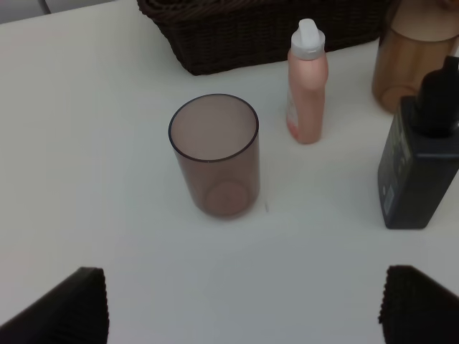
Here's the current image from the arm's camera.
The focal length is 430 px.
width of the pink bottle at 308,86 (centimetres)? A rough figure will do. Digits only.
3

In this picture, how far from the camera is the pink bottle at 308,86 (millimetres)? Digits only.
384

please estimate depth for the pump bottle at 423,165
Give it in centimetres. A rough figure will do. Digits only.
31

